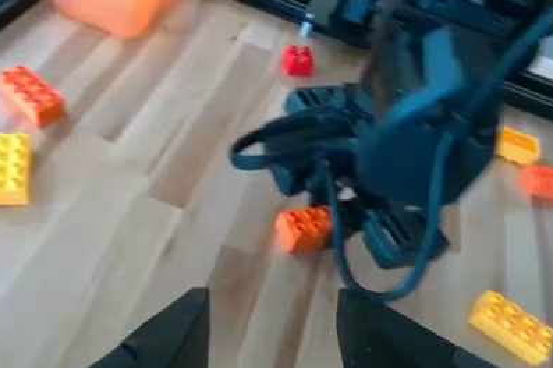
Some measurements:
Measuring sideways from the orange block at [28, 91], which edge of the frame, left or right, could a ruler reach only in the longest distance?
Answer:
right
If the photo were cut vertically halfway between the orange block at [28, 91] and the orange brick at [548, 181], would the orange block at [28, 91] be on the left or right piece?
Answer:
left
